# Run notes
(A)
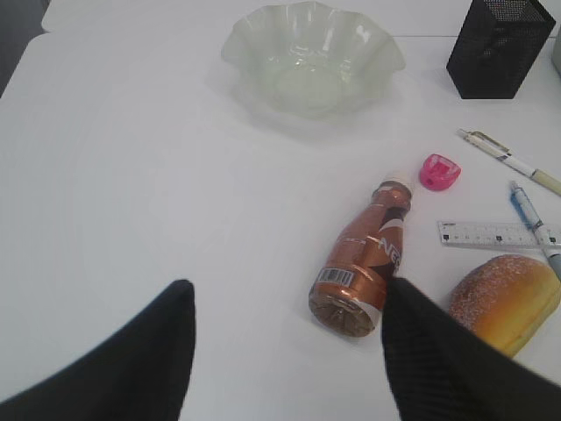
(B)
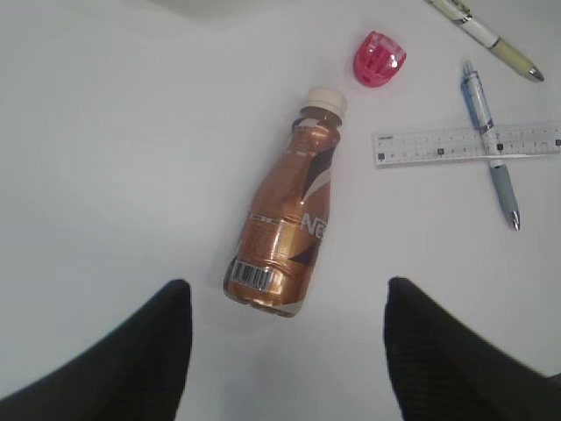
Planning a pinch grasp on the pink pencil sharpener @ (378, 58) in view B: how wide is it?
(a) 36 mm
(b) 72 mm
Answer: (a)
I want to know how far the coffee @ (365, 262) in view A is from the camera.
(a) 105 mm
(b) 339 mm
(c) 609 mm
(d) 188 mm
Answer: (b)
